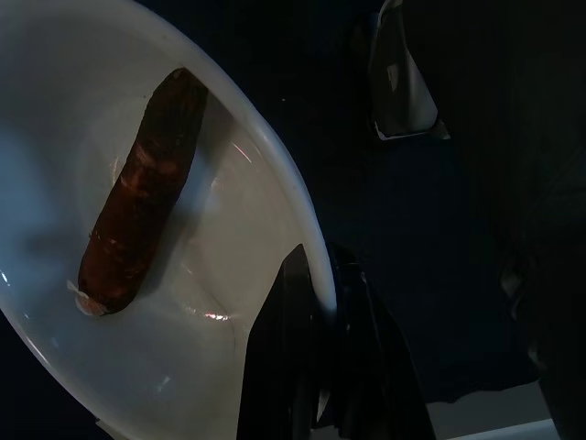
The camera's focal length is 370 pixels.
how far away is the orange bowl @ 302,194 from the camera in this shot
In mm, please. Not visible
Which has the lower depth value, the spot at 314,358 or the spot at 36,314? spot at 314,358
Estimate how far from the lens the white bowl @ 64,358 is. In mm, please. 149
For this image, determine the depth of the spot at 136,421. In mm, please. 141
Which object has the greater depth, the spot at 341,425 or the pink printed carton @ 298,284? Not visible
